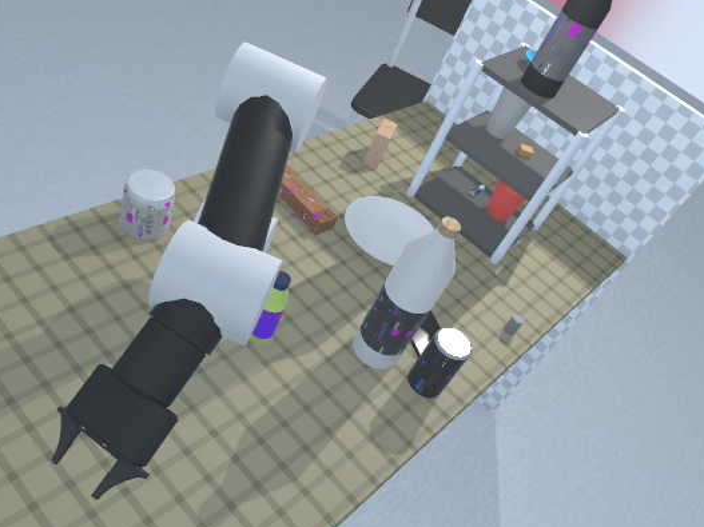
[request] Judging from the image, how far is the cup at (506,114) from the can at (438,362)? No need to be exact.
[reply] 2 ft
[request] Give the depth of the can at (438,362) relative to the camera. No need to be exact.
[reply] 4 ft
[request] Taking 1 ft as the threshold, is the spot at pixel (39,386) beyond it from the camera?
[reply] Yes
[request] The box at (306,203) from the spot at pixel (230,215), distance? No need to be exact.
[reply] 2 ft
